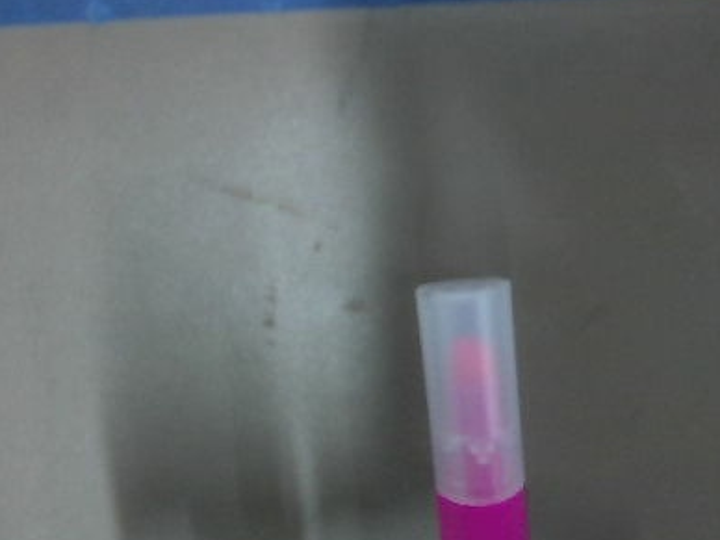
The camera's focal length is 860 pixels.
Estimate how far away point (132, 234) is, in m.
0.147
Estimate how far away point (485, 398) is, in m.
0.143
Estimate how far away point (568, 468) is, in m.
0.155
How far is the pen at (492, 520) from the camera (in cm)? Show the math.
Real size ~ 1.5 cm
Edge pixels: (440, 524), (525, 518)
Size in pixels = sqrt((525 - 440)**2 + (524 - 518)**2) = 85 px
Distance = focal length * real size / size in pixels = 860 * 1.5 / 85 = 15.2 cm
